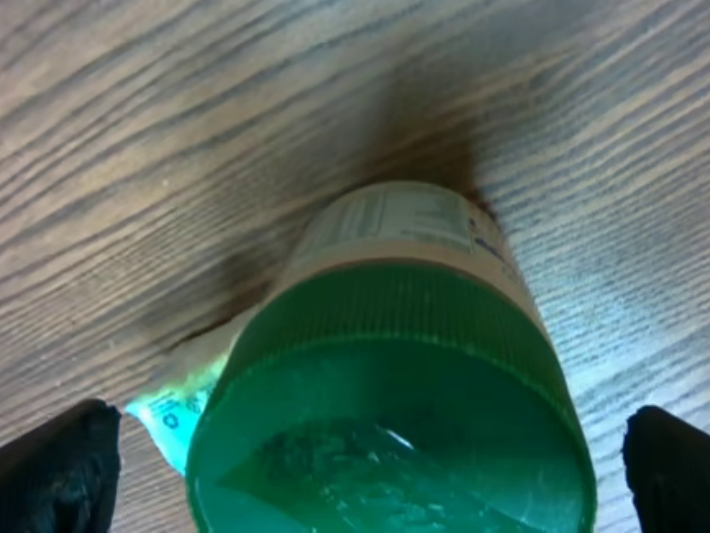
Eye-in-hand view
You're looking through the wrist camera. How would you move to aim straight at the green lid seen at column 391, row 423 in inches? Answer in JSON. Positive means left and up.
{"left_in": -0.1, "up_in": 0.6}
